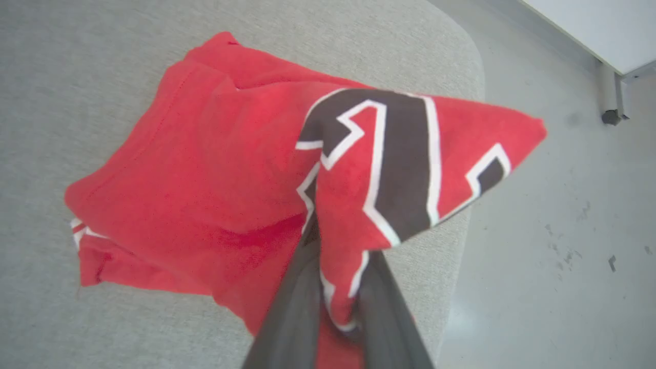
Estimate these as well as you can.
the spot at column 373, row 35 depth estimate = 10.1 in
the spot at column 497, row 240 observed depth = 26.0 in
the spot at column 561, row 26 camera depth = 34.0 in
the spot at column 168, row 290 distance from lens = 6.4 in
distance between the spot at column 373, row 35 and the spot at column 142, row 279 = 11.3 in
